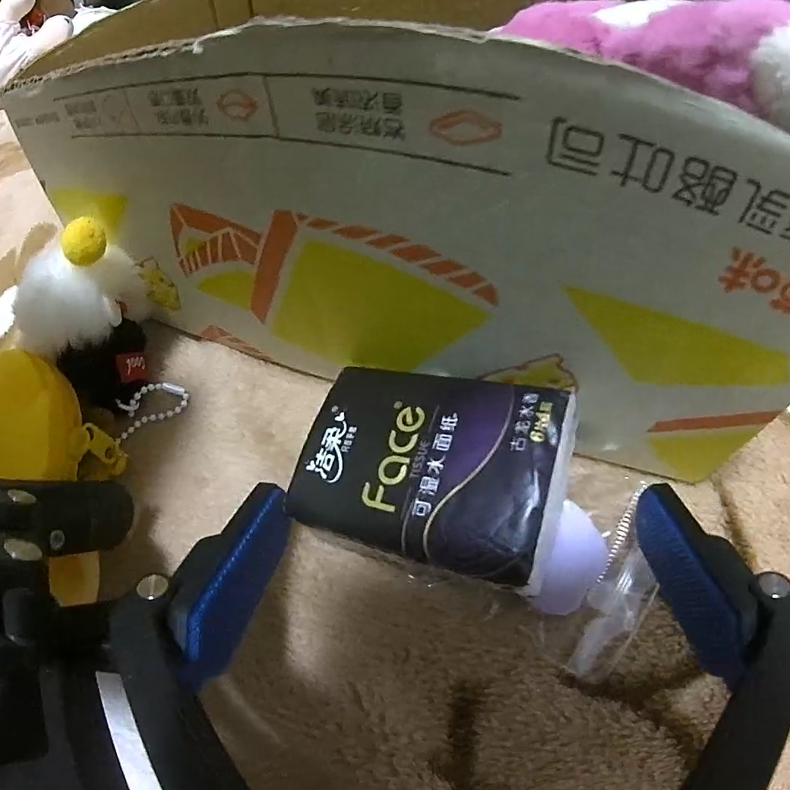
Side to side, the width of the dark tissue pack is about 4.4cm.
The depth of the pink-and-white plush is 5.0cm.
